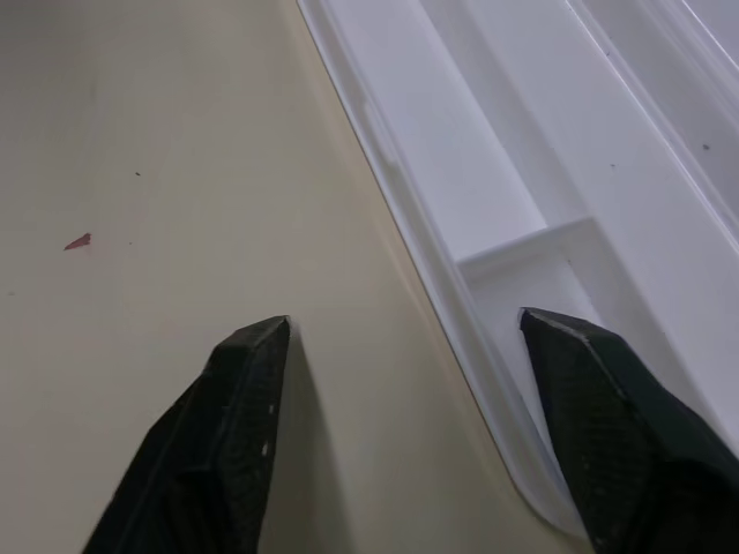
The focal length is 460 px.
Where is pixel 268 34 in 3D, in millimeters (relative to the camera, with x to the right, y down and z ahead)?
(-28, -71, 132)

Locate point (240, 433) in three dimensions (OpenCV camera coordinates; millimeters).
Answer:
(-18, 23, 68)

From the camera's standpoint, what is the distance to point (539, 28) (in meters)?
0.127

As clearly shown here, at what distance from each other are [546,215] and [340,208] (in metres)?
0.051

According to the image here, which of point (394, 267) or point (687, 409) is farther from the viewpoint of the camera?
point (394, 267)

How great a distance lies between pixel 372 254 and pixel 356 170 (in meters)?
0.024

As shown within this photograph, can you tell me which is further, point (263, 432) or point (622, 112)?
point (622, 112)

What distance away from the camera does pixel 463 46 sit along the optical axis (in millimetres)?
129

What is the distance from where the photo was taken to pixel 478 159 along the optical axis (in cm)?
11.7

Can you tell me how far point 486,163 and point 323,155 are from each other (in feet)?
0.138

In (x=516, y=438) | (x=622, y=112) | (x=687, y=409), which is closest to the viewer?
(x=687, y=409)

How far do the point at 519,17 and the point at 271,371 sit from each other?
4.69 inches

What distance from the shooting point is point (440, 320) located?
10.5 centimetres

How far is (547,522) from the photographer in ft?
0.295

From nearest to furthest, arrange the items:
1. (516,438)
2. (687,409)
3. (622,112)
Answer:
1. (687,409)
2. (516,438)
3. (622,112)

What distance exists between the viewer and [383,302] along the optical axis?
0.106m

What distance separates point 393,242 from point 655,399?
0.064 metres

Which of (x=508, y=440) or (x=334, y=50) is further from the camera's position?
(x=334, y=50)

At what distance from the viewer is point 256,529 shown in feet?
0.240

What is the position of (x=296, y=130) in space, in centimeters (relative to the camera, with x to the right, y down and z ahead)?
(-1.8, -3.9, 12.2)

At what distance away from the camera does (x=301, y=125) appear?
0.122 meters

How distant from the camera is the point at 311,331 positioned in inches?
4.07

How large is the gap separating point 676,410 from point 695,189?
72 mm
